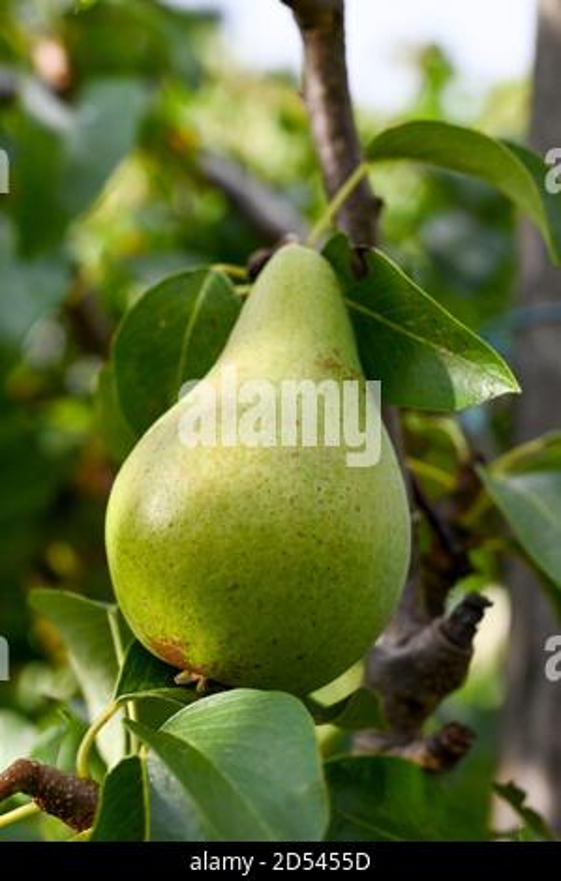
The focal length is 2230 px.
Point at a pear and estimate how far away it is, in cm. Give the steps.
Pixel: (261, 510)
Opposite edges: (239, 683), (303, 248)
Span in pixels = sqrt((303 - 239)^2 + (683 - 248)^2) = 440 px
True span ≈ 9.4 cm
Depth = focal length * true span / span in pixels = 2230 * 9.4 / 440 = 47.6 cm
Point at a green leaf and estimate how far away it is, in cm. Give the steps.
Pixel: (237, 771)
Opposite edges: (149, 771), (319, 771)
Span in pixels = 319 - 149 = 170 px
True span ≈ 3.5 cm
Depth = focal length * true span / span in pixels = 2230 * 3.5 / 170 = 45.9 cm
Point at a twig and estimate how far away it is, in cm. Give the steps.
Pixel: (421, 746)
Opposite edges: (355, 748), (470, 746)
Span in pixels = sqrt((470 - 355)^2 + (748 - 746)^2) = 115 px
True span ≈ 3.0 cm
Depth = focal length * true span / span in pixels = 2230 * 3.0 / 115 = 58.2 cm
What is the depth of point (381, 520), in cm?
48.4
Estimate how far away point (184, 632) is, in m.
0.478
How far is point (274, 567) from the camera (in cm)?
46.9
